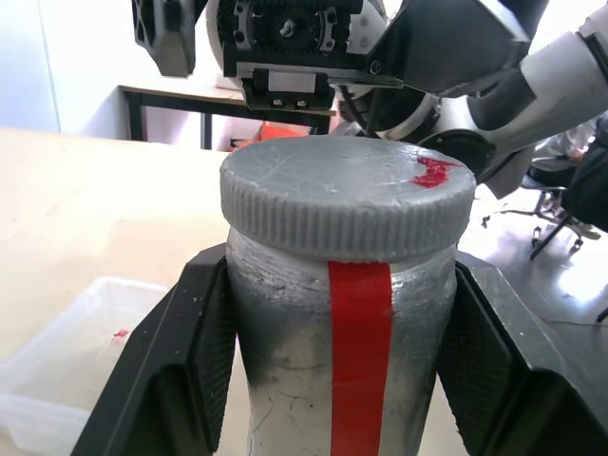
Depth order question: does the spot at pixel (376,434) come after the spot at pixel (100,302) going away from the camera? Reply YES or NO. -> NO
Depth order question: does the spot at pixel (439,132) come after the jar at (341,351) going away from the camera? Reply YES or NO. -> YES
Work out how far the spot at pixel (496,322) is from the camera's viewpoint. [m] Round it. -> 0.06 meters
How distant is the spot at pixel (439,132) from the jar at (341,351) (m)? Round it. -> 0.25 meters
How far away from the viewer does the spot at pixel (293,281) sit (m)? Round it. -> 0.06 meters
